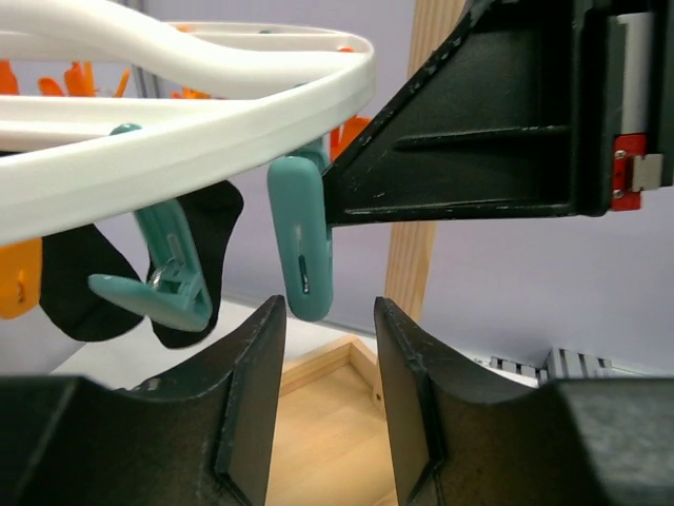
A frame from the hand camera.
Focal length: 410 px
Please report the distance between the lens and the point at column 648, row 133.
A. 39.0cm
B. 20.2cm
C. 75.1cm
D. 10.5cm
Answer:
D. 10.5cm
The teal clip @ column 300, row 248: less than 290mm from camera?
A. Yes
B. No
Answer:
A. Yes
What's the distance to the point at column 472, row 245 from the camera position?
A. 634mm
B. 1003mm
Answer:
A. 634mm
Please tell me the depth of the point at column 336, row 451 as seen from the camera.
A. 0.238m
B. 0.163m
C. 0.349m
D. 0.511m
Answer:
D. 0.511m
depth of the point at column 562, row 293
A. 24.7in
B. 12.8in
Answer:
A. 24.7in
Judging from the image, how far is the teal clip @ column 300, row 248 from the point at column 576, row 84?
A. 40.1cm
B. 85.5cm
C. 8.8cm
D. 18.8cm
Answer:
C. 8.8cm
